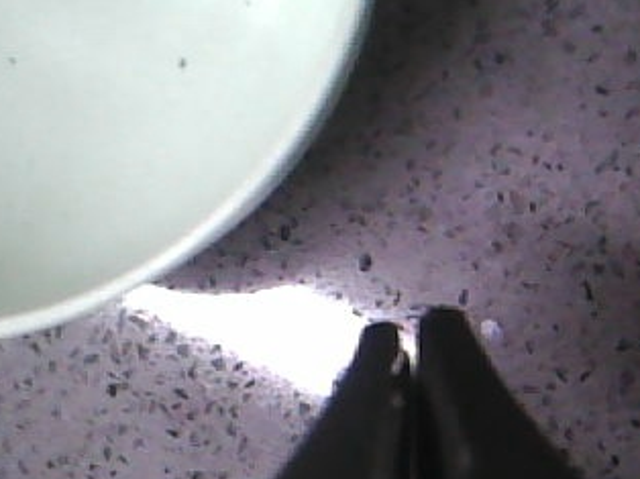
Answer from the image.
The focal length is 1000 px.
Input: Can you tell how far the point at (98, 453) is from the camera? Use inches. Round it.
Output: 8 in
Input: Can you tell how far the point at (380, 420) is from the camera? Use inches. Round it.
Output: 4 in
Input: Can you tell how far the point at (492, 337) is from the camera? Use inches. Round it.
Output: 7 in
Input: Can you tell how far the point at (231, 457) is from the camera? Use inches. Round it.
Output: 8 in
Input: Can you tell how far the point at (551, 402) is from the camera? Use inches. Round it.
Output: 7 in
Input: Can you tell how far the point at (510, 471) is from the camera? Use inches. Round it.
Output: 3 in
